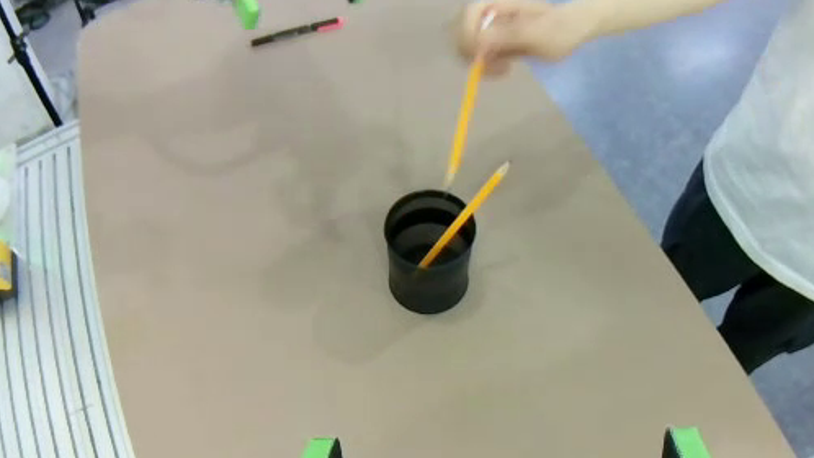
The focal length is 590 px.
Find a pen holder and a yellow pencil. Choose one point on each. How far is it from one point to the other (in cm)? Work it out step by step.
Pen holder: at (415, 223), depth ≈ 55.4 cm
Yellow pencil: at (466, 215), depth ≈ 51.2 cm
Difference across the image ≈ 5.0 cm
Depth difference = 55.4 - 51.2 = 4.2 cm
Straight-line distance = √(difference across the image² + depth difference²) = √(5.0² + 4.2²) = 6.5 cm
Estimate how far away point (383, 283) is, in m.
0.602
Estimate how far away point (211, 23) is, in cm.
76.5
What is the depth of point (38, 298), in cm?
67.7
